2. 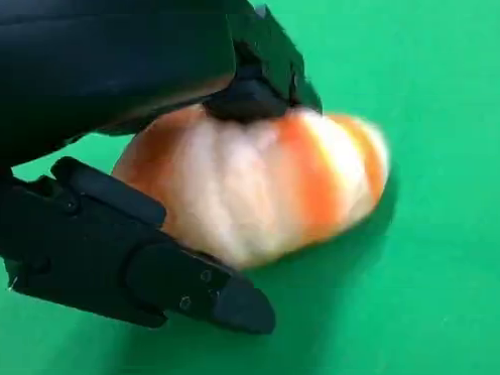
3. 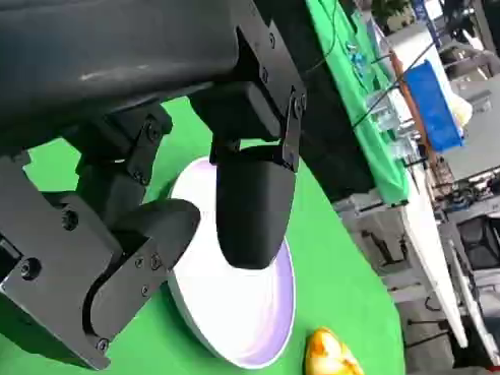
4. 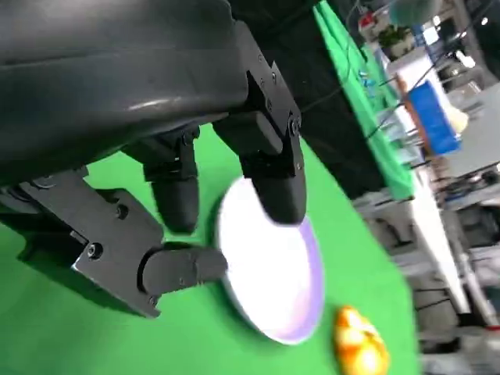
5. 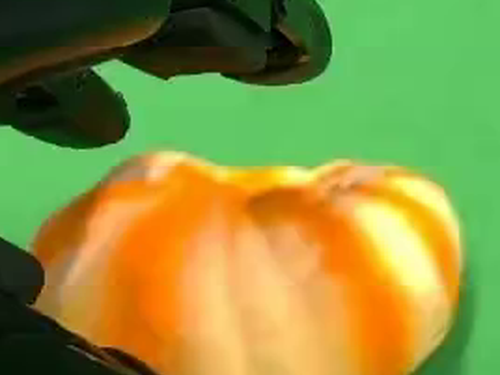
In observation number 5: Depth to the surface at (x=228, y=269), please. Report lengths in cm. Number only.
14.9
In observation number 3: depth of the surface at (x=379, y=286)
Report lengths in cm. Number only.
87.1
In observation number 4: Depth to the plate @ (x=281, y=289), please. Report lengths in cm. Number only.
37.8
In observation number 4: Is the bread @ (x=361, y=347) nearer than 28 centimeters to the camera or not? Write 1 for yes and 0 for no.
0
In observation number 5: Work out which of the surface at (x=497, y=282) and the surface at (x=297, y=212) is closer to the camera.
surface at (x=297, y=212)
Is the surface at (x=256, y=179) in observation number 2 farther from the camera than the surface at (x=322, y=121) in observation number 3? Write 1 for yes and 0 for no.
0
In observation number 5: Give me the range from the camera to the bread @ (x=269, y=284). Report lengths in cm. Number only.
15.0
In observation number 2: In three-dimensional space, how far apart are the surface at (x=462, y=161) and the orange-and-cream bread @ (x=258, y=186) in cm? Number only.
9.2
